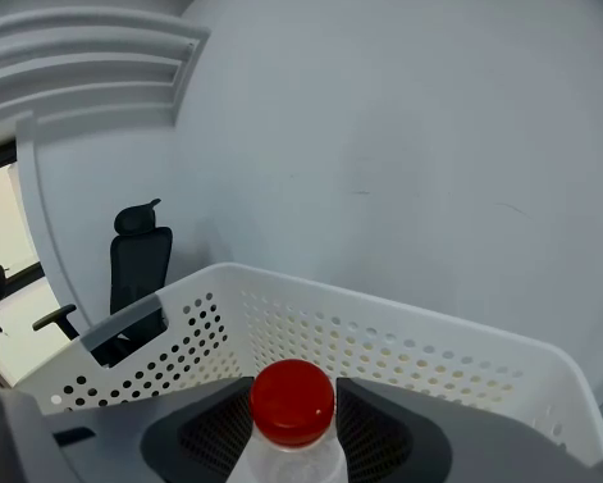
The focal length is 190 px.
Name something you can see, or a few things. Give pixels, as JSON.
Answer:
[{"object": "red cap", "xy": [293, 402]}]

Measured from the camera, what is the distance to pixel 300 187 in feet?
2.476

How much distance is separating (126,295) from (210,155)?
34.09 inches

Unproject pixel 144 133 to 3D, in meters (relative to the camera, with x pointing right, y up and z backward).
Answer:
(-1.029, 0.771, -1.045)

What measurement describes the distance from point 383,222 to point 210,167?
95.3 cm

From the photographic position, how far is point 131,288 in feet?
2.462

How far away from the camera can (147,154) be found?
43.12 inches

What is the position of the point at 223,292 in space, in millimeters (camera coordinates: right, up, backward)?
(-95, -60, -218)

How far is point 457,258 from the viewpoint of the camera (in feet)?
1.618

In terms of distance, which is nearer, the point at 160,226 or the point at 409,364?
the point at 409,364

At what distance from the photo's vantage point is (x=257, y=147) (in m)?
0.819

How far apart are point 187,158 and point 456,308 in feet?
5.239

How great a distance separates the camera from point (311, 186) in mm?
725

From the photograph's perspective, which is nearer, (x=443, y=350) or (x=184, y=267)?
(x=443, y=350)

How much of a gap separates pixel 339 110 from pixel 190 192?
1.094m

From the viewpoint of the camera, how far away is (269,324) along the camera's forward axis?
8.42 inches

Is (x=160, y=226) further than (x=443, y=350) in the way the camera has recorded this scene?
Yes

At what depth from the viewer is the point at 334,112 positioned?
603 millimetres
